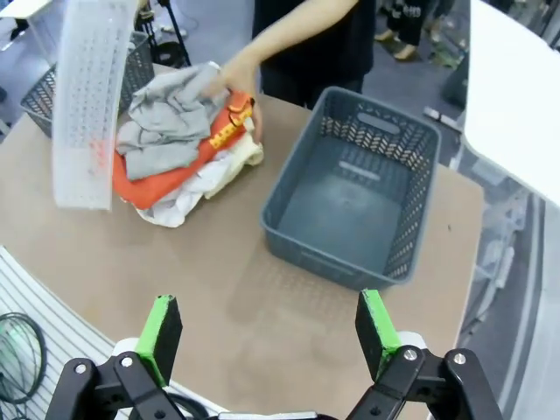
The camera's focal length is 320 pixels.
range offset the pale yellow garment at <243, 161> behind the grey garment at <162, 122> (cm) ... 7.6
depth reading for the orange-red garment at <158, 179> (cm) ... 47.8
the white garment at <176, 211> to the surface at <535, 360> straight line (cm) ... 179.1
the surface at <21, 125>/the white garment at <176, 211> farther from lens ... surface at <21, 125>
